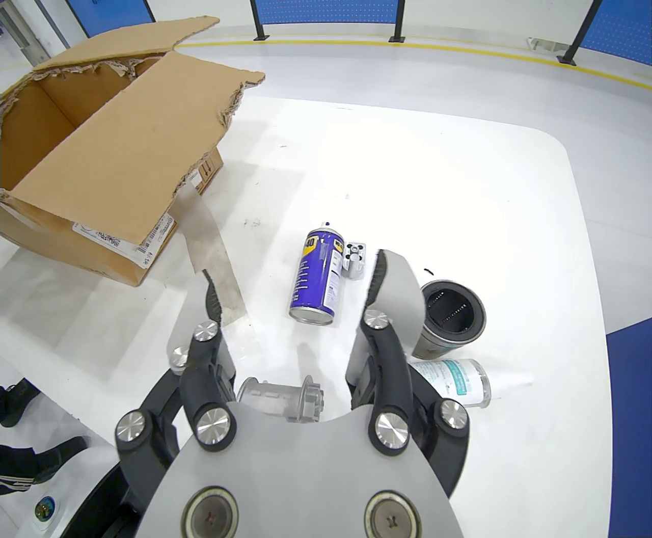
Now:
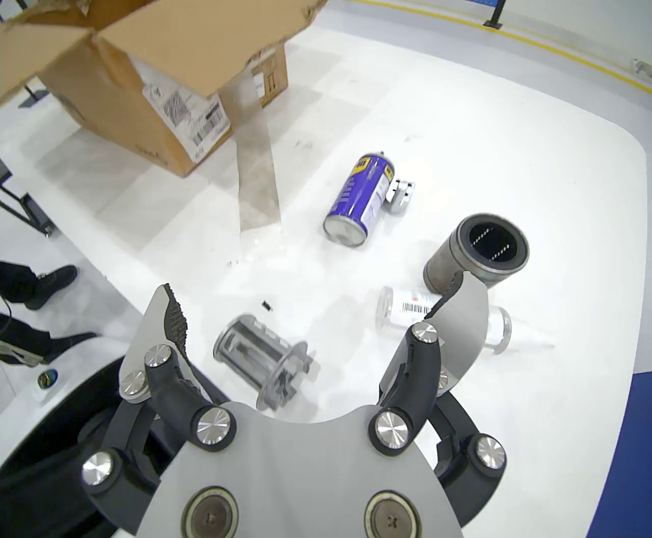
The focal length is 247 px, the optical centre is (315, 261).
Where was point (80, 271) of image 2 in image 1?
hidden
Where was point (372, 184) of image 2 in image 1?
[326, 264]
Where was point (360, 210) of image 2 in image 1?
[321, 294]
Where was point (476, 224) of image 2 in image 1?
[430, 295]
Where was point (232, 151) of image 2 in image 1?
[181, 246]
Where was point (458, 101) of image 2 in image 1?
[386, 144]
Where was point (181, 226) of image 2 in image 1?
[145, 343]
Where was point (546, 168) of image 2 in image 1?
[478, 193]
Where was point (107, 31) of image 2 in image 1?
[19, 187]
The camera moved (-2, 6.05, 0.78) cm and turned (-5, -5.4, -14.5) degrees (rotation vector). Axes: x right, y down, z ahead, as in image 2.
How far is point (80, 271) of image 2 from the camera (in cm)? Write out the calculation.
In image 1: hidden, so can't triangulate
Depth ~ 114.9 cm
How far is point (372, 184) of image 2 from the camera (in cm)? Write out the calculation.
In image 1: (326, 264)
Lens distortion: small
Without the rotation = (326, 264) rotated by (5, 5.4, 14.5) degrees = (351, 248)
Parallax in y = 248 - 184 = 64 px
Pixels from centre = 248 - 261 = -13 px
Depth = (focal length * move down - pixels from centre * move ahead) / parallax = (247 * 6.05 - (-13) * 0.78) / 64 = (1494.35 - (-10.14)) / 64 = 1504.49 / 64 = 23.5 cm
